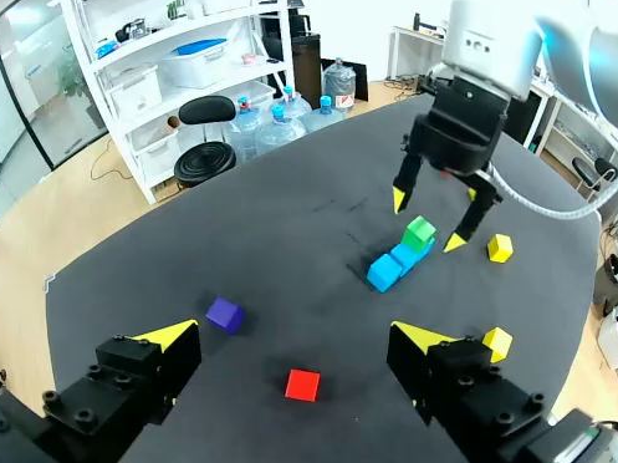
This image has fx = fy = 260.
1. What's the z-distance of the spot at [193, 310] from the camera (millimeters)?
304 mm
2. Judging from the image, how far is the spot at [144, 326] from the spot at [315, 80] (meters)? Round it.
1.94 m
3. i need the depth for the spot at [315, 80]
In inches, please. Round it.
68 in
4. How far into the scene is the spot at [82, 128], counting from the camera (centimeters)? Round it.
217 cm
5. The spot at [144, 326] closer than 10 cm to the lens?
nope
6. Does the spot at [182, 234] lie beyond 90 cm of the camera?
nope
